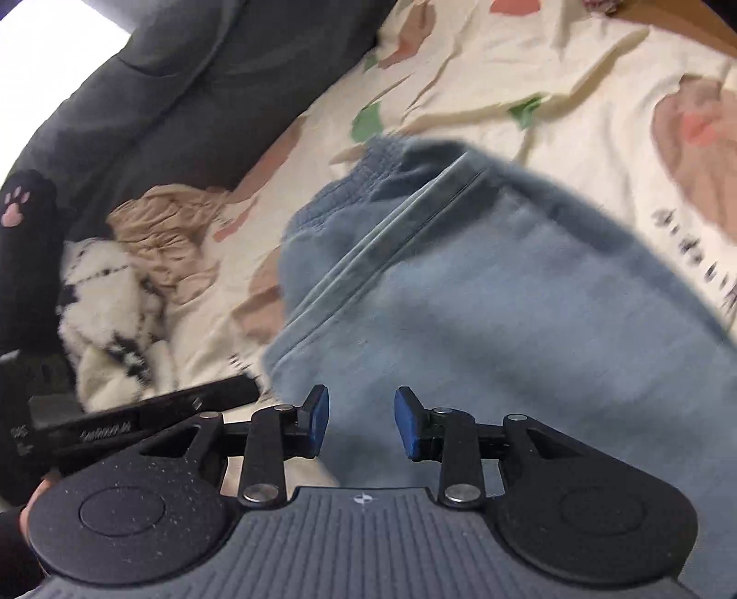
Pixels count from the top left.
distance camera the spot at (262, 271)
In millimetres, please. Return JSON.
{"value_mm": 381}

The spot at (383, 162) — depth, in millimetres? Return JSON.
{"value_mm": 238}

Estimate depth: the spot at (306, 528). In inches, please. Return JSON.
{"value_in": 1.9}

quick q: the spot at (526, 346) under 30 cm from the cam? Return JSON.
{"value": true}

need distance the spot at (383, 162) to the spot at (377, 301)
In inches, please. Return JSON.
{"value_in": 4.3}

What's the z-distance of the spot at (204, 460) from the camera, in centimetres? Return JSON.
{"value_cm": 6.4}

